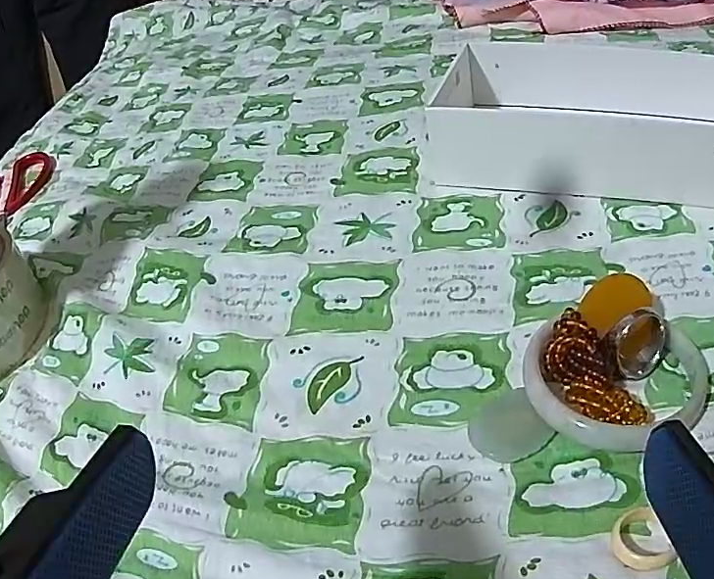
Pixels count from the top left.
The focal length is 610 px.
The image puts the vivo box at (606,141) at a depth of 10.3 inches.
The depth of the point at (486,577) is 6.4 inches.
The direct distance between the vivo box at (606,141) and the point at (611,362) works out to 4.7 inches.
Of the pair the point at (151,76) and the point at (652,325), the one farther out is the point at (151,76).
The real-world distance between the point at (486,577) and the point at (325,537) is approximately 2.1 inches.
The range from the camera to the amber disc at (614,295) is 8.2 inches.
